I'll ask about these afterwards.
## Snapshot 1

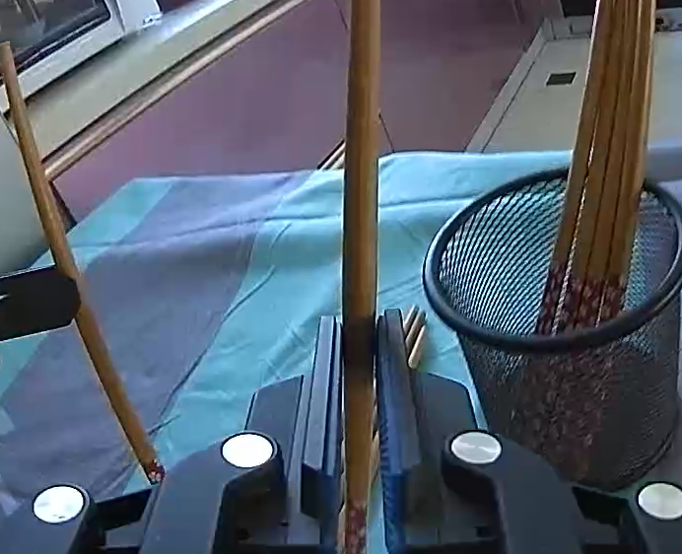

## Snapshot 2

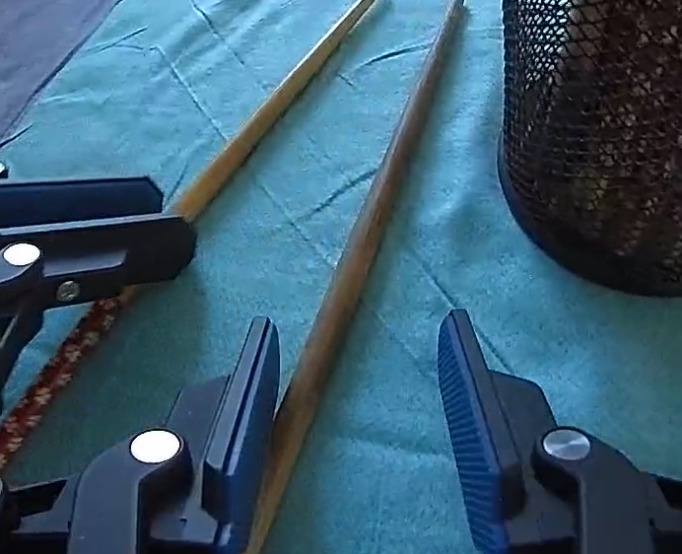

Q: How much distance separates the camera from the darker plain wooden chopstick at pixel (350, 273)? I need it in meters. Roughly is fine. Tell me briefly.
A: Somewhere near 0.14 m.
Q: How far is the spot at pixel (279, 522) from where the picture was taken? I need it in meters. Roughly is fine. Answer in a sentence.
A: That's 0.12 m.
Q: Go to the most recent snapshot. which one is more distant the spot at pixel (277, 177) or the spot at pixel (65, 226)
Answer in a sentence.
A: The spot at pixel (277, 177) is further away.
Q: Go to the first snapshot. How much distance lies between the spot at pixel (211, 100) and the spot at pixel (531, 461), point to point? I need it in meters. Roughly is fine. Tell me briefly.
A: Estimated: 0.92 m.
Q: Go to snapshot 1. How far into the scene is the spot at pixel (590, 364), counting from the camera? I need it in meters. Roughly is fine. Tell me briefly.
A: Roughly 0.16 m.
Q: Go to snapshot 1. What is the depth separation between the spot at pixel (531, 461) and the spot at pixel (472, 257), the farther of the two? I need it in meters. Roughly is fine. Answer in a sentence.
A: The spot at pixel (472, 257) is 0.14 m farther back.
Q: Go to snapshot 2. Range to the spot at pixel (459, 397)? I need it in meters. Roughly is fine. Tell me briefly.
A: Somewhere near 0.10 m.
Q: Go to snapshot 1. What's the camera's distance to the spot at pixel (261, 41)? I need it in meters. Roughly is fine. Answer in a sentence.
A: The camera is 1.00 m from the spot at pixel (261, 41).
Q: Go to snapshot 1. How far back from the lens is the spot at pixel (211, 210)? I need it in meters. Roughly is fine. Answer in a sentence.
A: It's roughly 0.51 m from the lens.
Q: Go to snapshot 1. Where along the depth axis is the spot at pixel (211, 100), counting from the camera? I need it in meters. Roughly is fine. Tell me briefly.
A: Depth: 0.92 m.
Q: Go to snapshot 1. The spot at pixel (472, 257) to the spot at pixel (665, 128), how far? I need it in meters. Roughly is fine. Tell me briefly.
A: Around 1.69 m.
